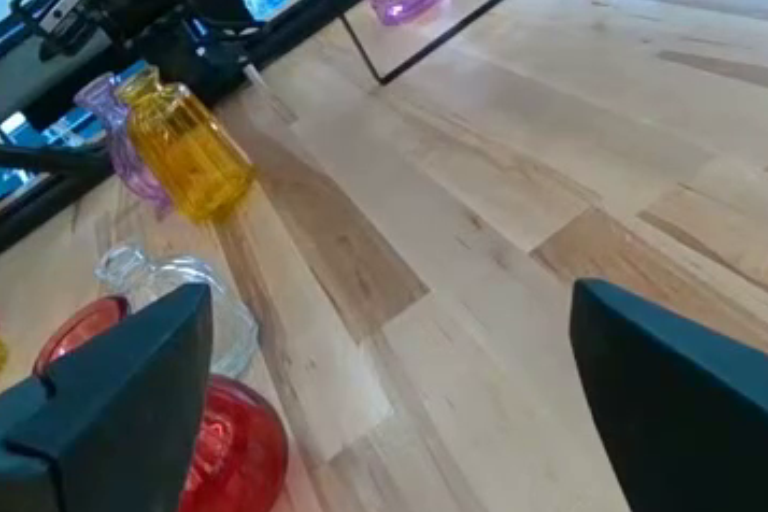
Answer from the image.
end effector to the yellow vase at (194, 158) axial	15.2in
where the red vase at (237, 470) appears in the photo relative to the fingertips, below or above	Below
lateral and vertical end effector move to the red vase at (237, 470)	Left by 1.8in / down by 5.4in
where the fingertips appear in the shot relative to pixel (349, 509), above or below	Above
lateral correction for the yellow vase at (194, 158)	Left
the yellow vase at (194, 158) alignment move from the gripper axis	Left by 4.3in / down by 3.9in
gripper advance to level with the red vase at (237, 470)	4.5in
